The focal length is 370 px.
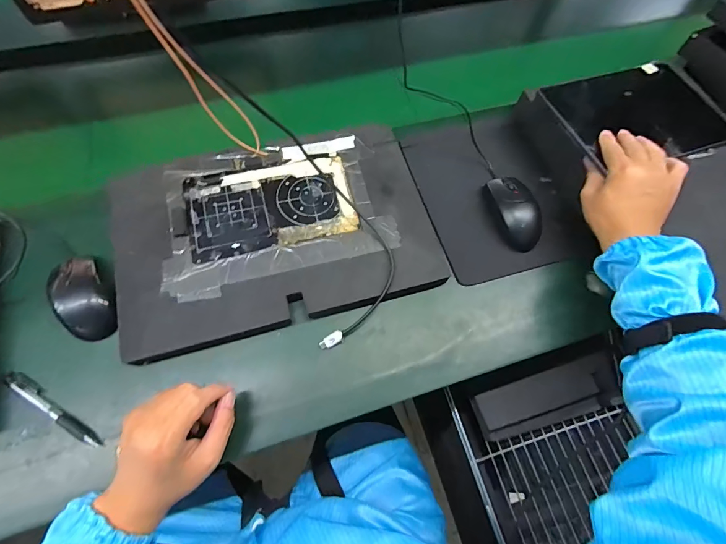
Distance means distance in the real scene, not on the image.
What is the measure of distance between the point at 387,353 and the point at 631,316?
265 mm

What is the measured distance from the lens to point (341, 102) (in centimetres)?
66.2

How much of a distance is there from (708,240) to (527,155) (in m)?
0.26

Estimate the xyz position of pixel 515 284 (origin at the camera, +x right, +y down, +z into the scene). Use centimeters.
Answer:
(20.0, 1.6, 48.1)

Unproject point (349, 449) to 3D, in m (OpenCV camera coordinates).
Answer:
(-0.022, 0.293, 0.604)

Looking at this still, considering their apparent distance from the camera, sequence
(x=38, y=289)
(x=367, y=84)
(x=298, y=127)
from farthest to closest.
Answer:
1. (x=298, y=127)
2. (x=367, y=84)
3. (x=38, y=289)

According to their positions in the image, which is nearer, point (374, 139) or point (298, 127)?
point (374, 139)

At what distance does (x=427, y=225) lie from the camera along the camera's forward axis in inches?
19.18

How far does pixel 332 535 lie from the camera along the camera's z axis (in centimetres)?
38.3

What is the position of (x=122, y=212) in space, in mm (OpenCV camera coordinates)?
(-293, -73, 448)

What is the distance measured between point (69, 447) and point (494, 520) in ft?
1.77

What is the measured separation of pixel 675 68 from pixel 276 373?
775mm

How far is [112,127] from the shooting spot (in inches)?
22.18

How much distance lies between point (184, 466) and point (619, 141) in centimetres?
60.0

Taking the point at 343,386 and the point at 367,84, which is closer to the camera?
the point at 343,386

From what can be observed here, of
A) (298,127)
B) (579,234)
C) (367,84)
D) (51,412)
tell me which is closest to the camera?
(51,412)

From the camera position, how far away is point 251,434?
1.322ft

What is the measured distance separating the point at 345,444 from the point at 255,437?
0.25 meters

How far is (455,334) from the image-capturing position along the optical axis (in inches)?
17.93

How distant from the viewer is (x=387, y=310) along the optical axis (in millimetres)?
462

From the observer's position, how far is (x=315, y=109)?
0.69 metres

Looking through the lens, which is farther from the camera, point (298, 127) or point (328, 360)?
point (298, 127)

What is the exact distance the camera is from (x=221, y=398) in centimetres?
35.8
